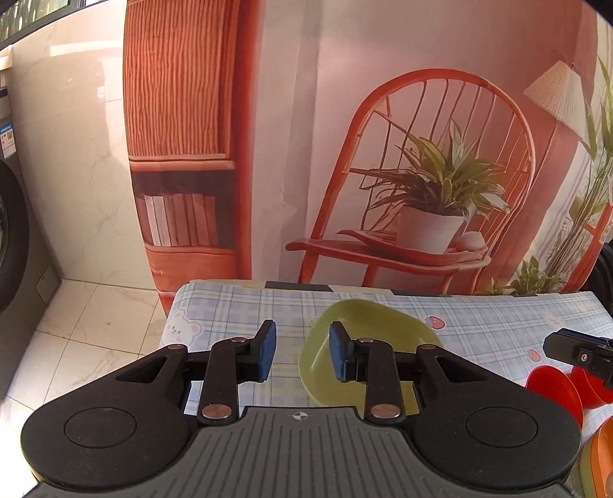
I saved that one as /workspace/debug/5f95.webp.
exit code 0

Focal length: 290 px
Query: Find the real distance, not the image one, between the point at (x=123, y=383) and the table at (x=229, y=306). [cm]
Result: 28.4
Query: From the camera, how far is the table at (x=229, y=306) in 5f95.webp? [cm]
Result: 34.3
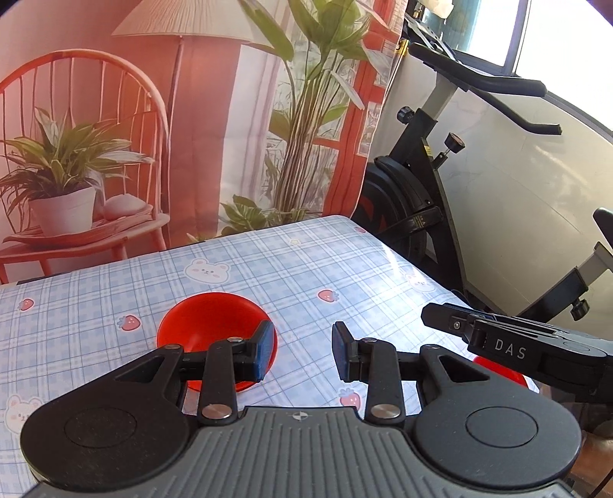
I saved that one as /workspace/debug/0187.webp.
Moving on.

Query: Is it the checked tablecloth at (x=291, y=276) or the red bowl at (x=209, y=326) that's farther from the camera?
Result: checked tablecloth
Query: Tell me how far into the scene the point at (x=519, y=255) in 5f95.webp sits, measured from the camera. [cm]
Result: 56.9
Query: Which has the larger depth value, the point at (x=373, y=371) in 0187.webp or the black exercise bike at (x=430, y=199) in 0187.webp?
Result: black exercise bike at (x=430, y=199) in 0187.webp
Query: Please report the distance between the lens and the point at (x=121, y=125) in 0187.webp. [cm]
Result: 38.2
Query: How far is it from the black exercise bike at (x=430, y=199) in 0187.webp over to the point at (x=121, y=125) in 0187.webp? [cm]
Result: 75.9
